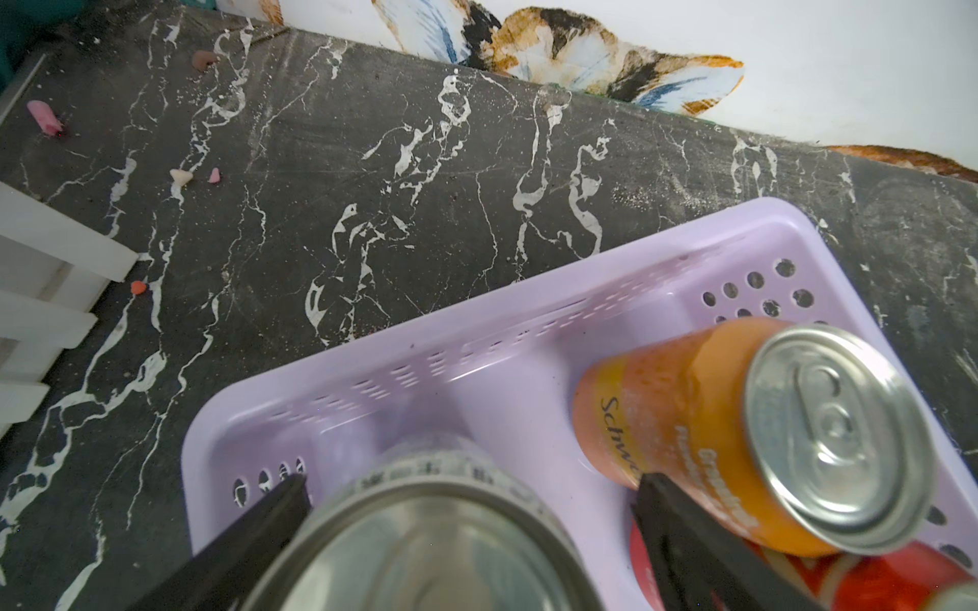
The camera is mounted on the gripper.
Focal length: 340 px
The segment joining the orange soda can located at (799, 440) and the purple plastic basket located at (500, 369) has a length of 13.0 cm.
